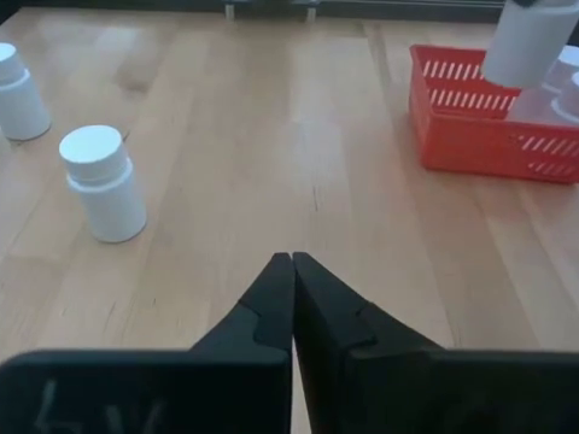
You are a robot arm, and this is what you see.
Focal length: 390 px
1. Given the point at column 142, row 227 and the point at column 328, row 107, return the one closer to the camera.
the point at column 142, row 227
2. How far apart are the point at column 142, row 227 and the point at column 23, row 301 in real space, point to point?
87 mm
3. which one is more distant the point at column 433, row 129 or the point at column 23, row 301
the point at column 433, row 129
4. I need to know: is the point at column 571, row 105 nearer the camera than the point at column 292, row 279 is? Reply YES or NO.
NO
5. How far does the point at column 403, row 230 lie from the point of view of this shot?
290 mm
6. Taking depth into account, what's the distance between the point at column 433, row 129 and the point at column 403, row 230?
78 mm
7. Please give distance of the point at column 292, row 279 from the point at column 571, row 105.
309 mm
